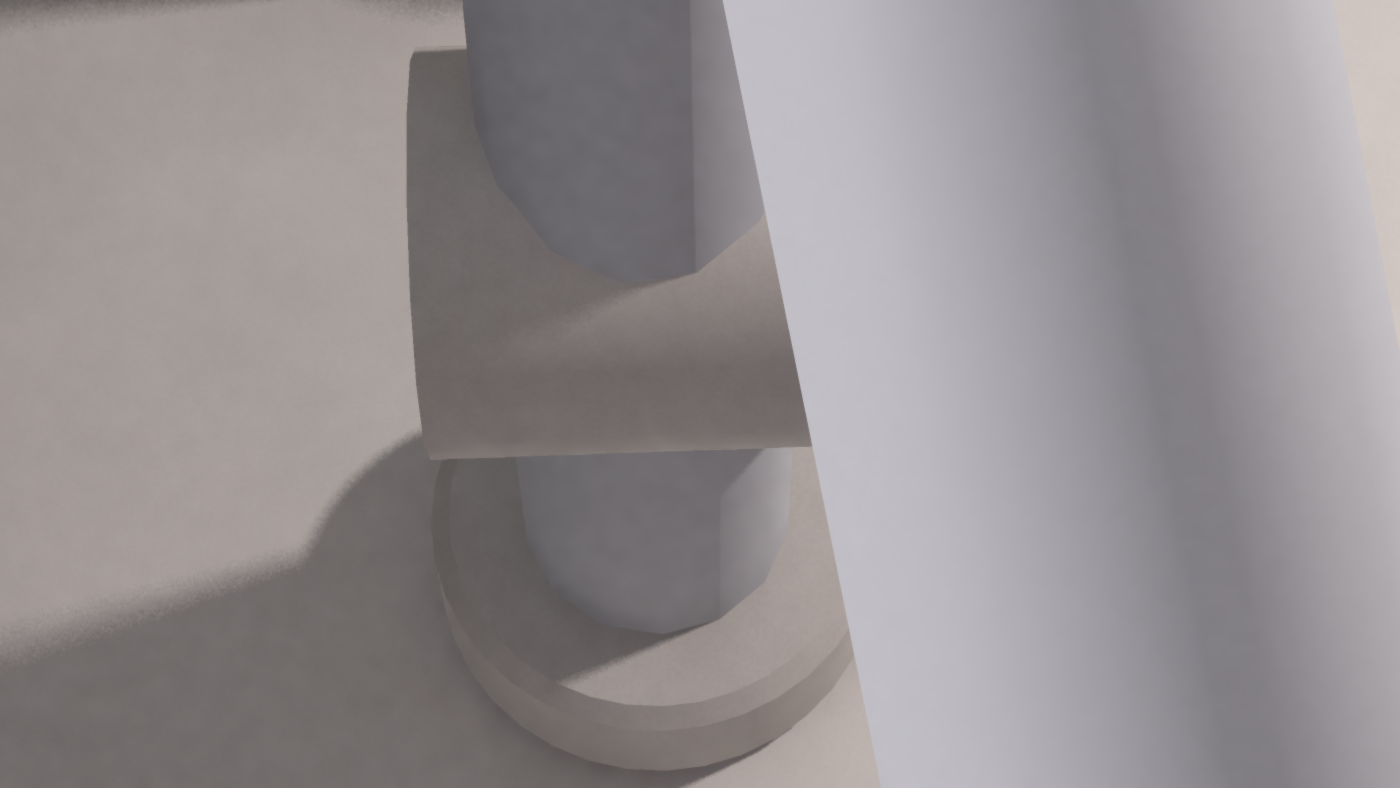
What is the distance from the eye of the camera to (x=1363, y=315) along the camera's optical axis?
30.5 cm

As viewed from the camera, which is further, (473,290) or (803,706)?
(803,706)

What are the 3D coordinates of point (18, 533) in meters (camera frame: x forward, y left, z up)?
(0.749, 0.150, -0.031)

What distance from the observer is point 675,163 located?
1.778 ft

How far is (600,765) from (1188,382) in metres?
0.45

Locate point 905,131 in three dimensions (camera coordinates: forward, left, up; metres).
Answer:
(0.295, -0.018, 0.023)

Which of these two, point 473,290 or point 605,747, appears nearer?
point 473,290

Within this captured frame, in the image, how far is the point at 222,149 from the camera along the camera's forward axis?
0.79m

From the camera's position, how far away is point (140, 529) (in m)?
0.75

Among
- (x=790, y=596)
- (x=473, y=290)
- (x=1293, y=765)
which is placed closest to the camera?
(x=1293, y=765)

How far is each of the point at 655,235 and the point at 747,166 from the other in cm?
1.9

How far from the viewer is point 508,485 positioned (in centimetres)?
71.5

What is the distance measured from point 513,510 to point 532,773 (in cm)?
5.8

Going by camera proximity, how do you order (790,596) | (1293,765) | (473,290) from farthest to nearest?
(790,596), (473,290), (1293,765)

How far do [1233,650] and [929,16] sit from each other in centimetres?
6.1

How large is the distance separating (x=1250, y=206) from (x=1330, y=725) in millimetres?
46

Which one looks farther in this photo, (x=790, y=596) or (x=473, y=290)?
(x=790, y=596)

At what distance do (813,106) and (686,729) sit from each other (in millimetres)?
408

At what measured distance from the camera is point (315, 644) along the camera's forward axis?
738 mm

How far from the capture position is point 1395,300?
770mm

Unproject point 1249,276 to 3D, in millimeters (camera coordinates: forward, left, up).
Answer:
(295, -48, 10)

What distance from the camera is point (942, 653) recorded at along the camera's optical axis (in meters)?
0.30

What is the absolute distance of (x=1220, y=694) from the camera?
29.5cm
